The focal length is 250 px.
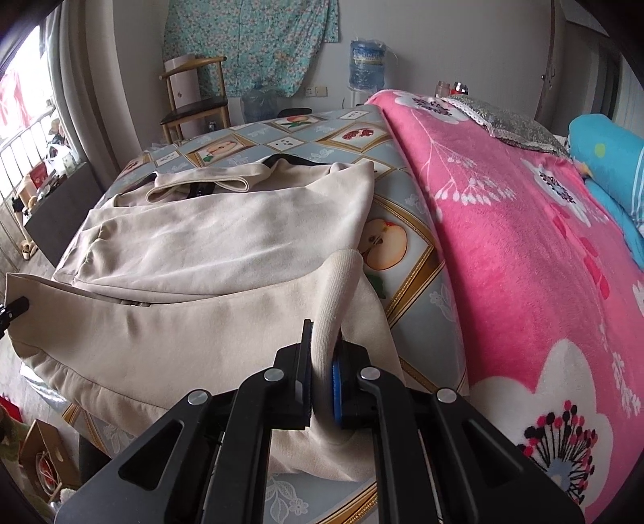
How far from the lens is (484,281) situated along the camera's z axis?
213 mm

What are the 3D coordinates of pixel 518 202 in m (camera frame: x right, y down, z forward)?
(0.308, -0.099, 0.281)

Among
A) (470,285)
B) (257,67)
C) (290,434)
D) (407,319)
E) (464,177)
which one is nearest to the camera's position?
(290,434)

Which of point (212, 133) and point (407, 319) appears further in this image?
point (212, 133)

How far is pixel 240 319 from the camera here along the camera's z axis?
0.563 ft

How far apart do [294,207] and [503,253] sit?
9.45 inches

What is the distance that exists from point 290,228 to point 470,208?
0.23m

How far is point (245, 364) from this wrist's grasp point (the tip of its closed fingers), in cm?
6.7

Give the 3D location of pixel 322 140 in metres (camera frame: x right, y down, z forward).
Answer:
(0.007, -0.251, 0.449)

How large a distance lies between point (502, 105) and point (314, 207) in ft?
8.31

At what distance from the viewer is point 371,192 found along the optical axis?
0.903 feet

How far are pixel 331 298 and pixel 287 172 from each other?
292 millimetres

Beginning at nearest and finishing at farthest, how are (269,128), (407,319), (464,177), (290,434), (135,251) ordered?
1. (290,434)
2. (407,319)
3. (135,251)
4. (464,177)
5. (269,128)

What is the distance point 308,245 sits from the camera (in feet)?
0.76

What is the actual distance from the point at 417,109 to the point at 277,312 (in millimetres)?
618

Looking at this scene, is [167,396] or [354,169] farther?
[354,169]

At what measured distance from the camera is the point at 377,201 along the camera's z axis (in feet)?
0.93

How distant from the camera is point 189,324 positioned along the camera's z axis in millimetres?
174

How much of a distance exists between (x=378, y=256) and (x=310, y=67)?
192.3cm

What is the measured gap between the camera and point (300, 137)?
1.560 ft

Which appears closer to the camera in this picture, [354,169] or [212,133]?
[354,169]

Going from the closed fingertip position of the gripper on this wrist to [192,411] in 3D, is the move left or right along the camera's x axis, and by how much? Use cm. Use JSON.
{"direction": "left", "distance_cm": 3.7}

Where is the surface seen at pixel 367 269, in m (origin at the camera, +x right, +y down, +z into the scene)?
(0.045, 0.002, 0.227)

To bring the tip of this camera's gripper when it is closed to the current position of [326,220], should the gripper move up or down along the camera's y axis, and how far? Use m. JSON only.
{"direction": "up", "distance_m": 0.086}

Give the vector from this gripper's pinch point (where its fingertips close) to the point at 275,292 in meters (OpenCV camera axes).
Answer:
(-0.032, -0.018, 0.045)

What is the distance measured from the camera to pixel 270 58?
4.372 feet

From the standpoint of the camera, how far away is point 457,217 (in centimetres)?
27.2
